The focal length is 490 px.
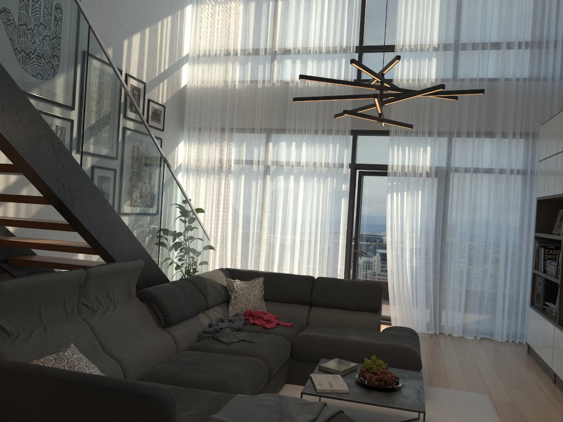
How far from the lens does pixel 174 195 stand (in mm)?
4267

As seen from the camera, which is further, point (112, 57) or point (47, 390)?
point (112, 57)

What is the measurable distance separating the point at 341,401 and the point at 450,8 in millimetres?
4694

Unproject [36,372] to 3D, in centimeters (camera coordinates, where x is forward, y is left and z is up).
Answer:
(207, 104, -69)

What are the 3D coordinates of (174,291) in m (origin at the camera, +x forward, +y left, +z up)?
(3.73, 0.82, -0.62)

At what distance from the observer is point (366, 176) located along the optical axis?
21.5ft

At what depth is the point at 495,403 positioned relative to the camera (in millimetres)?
3774

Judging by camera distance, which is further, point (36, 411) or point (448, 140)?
point (448, 140)

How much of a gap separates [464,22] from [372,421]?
4808 mm

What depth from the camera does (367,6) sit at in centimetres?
642

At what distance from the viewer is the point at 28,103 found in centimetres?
255

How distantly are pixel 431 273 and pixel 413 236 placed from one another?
19.4 inches

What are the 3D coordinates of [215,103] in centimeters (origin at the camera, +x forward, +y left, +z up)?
(662, 89, 147)

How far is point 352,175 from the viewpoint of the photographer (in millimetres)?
6374

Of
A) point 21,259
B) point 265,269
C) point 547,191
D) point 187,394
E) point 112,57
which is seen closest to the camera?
point 187,394

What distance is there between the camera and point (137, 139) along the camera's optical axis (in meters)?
3.66

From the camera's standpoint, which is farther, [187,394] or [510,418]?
[510,418]

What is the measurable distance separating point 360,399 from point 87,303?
171 centimetres

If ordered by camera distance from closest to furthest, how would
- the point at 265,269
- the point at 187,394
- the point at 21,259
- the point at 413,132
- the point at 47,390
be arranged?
the point at 47,390
the point at 187,394
the point at 21,259
the point at 413,132
the point at 265,269

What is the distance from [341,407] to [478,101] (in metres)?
4.13

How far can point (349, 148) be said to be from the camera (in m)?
6.18

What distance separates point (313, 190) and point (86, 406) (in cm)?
469

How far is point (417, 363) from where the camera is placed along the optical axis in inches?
143
